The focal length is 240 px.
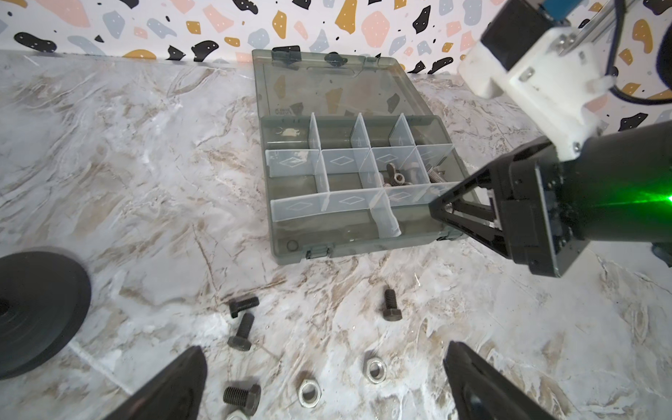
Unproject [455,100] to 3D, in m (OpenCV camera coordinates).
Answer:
(0.251, -0.215, 0.535)

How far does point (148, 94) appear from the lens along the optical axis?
1.252ft

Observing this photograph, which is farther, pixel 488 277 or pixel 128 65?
pixel 128 65

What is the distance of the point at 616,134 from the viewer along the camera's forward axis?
13.8 centimetres

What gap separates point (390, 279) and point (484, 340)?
0.461ft

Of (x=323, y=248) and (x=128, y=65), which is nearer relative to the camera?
(x=323, y=248)

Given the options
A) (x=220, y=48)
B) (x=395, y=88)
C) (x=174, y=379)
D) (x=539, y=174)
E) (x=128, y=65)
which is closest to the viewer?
(x=174, y=379)

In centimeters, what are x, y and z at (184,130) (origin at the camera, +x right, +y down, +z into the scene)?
(-23.0, -11.2, 36.6)

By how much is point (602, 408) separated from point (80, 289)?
2.072 ft

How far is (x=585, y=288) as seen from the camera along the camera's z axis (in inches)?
15.43

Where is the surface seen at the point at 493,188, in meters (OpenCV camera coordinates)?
(0.098, -0.012, 0.157)

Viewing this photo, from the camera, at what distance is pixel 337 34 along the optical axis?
48.0 centimetres

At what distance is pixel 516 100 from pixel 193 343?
0.341 m

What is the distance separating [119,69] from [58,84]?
80mm

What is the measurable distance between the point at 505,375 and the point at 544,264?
0.833ft

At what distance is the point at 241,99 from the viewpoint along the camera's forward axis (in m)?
0.417

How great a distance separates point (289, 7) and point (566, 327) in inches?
24.96

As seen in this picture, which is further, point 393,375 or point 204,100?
point 204,100

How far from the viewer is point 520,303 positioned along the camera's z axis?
0.357 m

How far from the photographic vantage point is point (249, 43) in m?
0.455

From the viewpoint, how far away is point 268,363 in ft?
0.855

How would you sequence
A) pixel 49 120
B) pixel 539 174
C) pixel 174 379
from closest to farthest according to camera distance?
pixel 174 379
pixel 539 174
pixel 49 120

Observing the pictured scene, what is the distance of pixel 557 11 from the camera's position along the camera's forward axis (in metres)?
0.137
